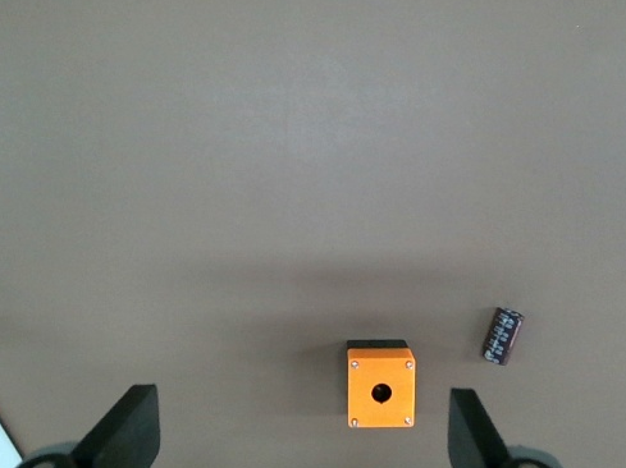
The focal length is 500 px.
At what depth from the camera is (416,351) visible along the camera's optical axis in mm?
593

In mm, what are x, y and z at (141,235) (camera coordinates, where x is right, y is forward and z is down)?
(-198, 586, 2)

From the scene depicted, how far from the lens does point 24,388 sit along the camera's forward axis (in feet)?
2.015

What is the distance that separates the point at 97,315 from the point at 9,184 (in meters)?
0.180

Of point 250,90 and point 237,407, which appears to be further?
point 237,407

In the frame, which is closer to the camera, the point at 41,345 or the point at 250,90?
the point at 250,90

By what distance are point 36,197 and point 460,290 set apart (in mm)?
505

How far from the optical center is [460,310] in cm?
58.5

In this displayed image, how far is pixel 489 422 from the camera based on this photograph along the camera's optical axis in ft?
0.413

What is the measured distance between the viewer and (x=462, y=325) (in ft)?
1.926

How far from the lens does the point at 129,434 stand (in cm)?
13.2

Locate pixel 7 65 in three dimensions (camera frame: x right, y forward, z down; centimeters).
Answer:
(-34.3, 56.7, -19.0)

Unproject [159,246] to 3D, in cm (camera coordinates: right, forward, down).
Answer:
(-17.8, 58.7, 1.4)

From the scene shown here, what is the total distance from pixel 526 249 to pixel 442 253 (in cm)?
10.1

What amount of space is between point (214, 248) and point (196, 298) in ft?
0.209

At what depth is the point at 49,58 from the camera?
565mm

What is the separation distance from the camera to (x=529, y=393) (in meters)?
0.595

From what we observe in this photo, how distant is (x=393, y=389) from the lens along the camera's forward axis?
21.13 inches

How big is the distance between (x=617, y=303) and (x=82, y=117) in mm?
666

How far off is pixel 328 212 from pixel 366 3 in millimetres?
240

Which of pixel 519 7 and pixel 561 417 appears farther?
pixel 561 417
